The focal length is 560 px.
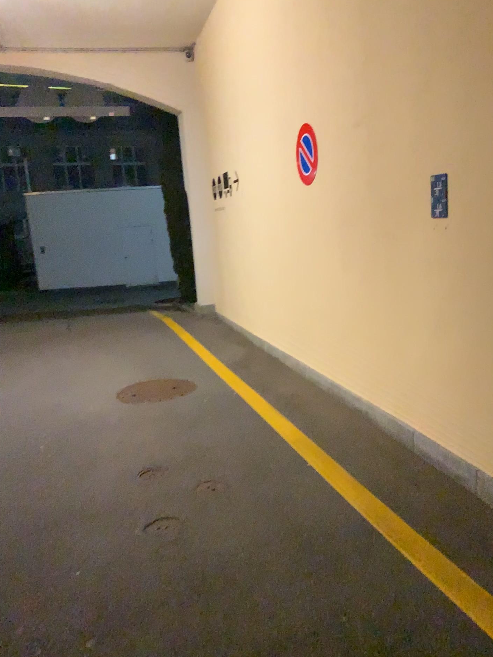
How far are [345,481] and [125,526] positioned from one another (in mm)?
1224

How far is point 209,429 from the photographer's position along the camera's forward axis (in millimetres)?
4124

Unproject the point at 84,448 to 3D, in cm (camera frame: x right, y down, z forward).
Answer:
(-116, 86, 398)

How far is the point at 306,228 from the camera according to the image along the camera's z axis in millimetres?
4989

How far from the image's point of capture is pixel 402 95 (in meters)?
3.16

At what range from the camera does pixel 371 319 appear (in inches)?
156

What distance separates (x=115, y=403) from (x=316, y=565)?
290 centimetres

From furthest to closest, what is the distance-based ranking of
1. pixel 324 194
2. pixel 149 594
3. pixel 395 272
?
pixel 324 194
pixel 395 272
pixel 149 594

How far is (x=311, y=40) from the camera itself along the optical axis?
434 cm

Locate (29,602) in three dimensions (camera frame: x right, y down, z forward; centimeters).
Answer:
(-91, 115, 234)

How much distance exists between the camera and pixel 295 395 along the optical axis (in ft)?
15.5

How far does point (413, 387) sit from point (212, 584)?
1815 mm

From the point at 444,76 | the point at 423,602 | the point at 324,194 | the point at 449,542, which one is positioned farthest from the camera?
the point at 324,194

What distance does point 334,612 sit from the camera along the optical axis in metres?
2.15

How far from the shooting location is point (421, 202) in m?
3.17

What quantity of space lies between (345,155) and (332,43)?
81 centimetres

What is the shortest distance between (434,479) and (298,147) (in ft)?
10.0

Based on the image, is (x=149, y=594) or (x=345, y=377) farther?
(x=345, y=377)

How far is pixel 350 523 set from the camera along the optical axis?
2.73m

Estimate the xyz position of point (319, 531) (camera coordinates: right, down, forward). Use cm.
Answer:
(35, 98, 268)

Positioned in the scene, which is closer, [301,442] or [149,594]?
[149,594]

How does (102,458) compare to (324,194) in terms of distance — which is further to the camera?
(324,194)

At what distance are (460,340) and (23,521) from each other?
2.56 metres
